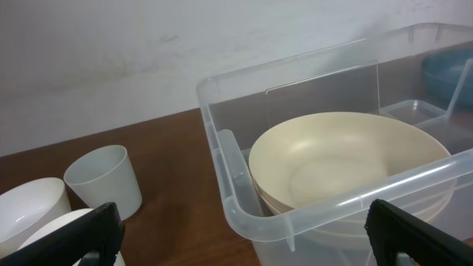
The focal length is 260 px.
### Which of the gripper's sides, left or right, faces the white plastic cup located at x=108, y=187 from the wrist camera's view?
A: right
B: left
B

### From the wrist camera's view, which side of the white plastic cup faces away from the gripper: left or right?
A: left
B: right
A

